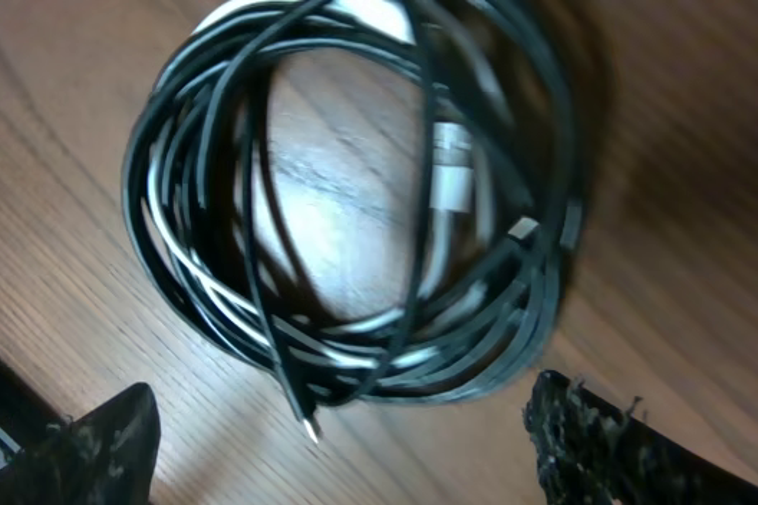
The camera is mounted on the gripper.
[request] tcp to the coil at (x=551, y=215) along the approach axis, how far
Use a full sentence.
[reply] Depth-wise, along the approach, the coil at (x=551, y=215) lies in front of the fingers by 0.048 m.
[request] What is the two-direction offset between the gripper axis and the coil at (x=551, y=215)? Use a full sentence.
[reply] To point right at the coil at (x=551, y=215), I need to shift 0.060 m to the right and 0.029 m up.
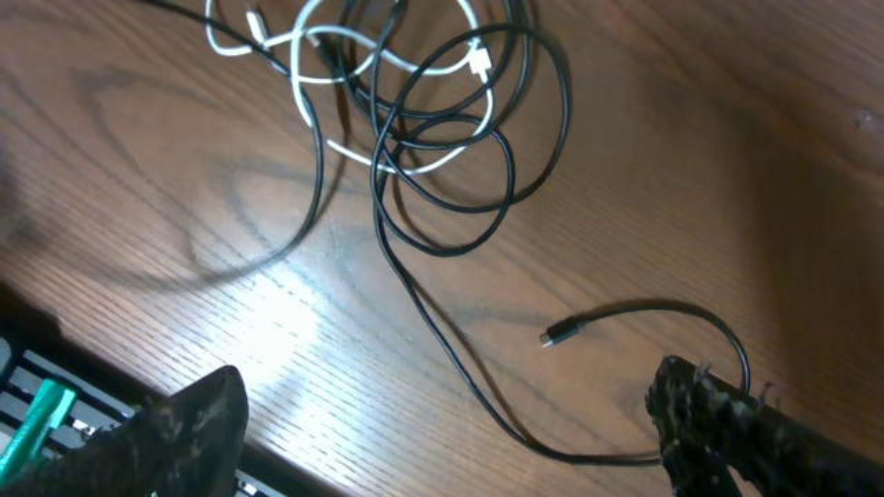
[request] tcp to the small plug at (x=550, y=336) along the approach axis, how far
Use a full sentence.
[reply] Depth-wise, along the approach, the small plug at (x=550, y=336) lies in front of the fingers by 0.196 m.
